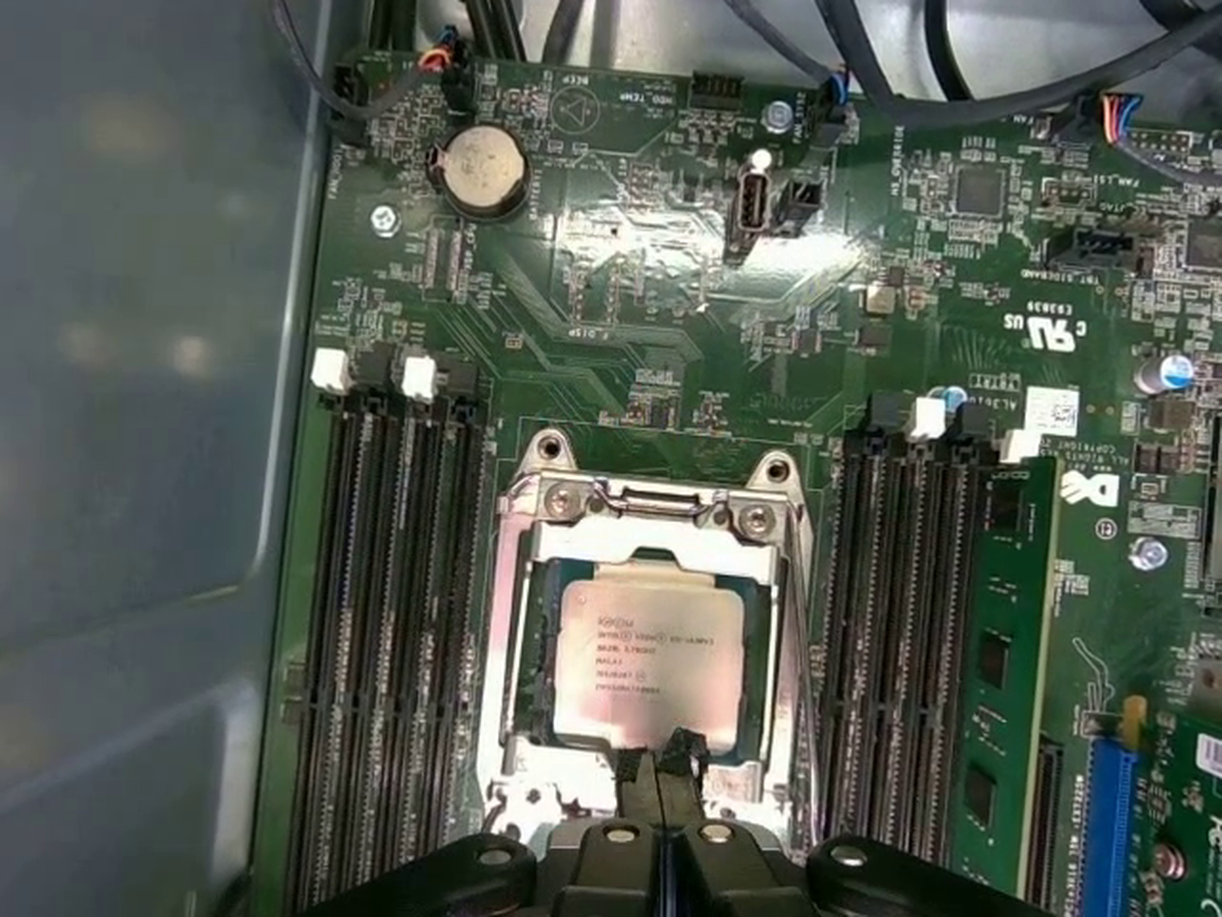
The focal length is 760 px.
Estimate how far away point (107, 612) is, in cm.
12.7
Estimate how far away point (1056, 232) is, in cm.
18.7
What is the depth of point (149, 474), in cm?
13.5
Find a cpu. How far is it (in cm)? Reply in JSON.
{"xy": [652, 661], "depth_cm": 17.8}
